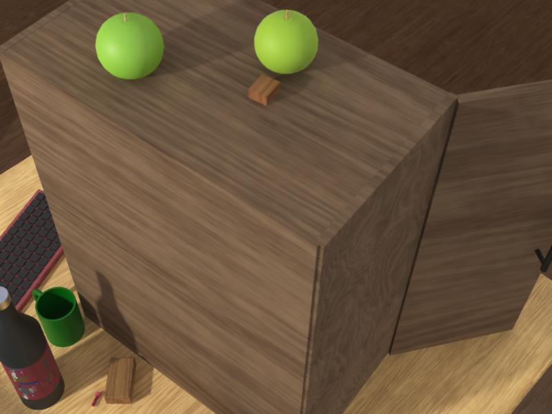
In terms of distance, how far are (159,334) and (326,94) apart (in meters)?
0.533

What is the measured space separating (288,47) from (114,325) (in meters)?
0.680

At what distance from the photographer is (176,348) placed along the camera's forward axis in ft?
4.092

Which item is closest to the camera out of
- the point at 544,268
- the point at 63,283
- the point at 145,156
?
the point at 145,156

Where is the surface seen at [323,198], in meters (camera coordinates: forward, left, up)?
(0.827, -0.050, 0.009)

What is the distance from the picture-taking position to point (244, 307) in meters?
0.988

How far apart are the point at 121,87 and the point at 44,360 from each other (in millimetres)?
529

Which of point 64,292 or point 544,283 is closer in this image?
point 64,292

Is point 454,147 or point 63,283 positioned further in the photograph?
point 63,283

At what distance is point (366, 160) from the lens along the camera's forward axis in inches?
33.93

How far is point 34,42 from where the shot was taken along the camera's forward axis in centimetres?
97.4

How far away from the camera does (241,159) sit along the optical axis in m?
0.859

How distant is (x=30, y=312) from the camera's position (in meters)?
1.451

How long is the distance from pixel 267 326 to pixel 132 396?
468 millimetres

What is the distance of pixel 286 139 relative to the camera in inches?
34.61

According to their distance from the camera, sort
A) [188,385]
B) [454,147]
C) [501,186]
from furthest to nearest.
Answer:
[188,385], [501,186], [454,147]

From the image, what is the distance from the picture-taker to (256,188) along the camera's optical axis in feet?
2.738

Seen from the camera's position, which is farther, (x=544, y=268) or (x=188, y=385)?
(x=188, y=385)

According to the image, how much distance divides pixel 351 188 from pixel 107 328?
725 millimetres

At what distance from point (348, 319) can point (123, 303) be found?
16.38 inches

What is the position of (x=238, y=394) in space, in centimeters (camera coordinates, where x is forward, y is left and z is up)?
(120.4, 5.7, -28.6)

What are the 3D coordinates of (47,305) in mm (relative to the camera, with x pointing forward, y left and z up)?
(1400, 404, -174)

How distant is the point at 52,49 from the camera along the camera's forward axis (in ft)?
3.170
